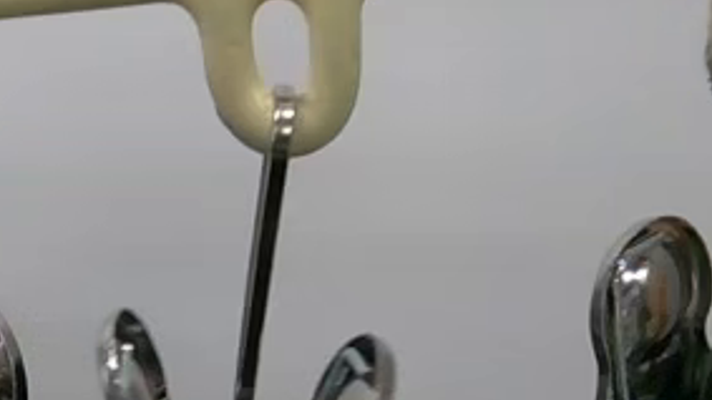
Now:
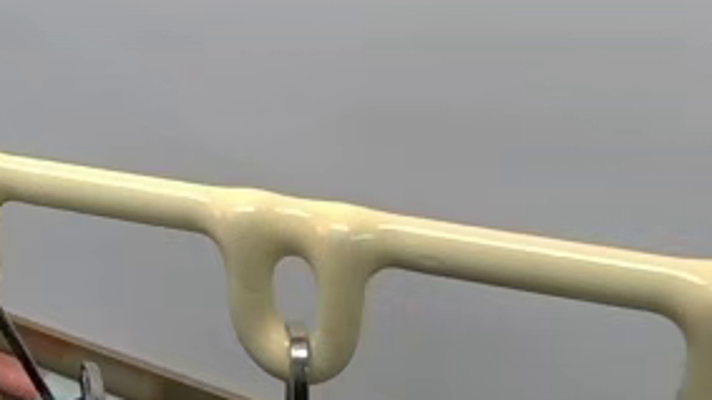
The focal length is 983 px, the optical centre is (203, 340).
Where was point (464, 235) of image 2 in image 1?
moved
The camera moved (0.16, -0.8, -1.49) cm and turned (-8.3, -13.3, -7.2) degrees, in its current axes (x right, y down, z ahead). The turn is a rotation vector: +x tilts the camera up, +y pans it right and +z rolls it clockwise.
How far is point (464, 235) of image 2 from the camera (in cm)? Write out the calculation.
In image 1: it moved, so can't triangulate
Estimated depth ≈ 10.3 cm
